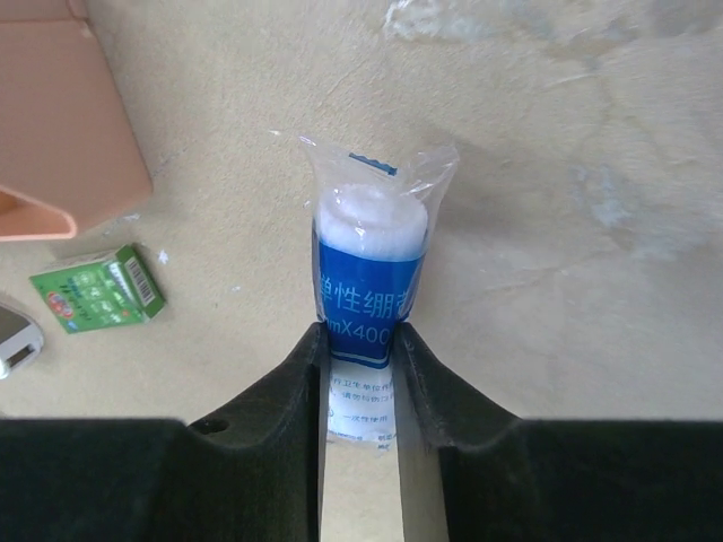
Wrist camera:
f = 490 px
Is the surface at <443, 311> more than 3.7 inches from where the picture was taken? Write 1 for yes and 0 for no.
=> 1
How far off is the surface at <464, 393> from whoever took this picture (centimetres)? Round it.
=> 9 centimetres
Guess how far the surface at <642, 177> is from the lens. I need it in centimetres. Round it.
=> 15 centimetres
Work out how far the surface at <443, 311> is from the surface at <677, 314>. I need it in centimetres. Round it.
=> 8 centimetres
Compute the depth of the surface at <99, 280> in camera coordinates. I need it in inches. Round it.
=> 8 inches
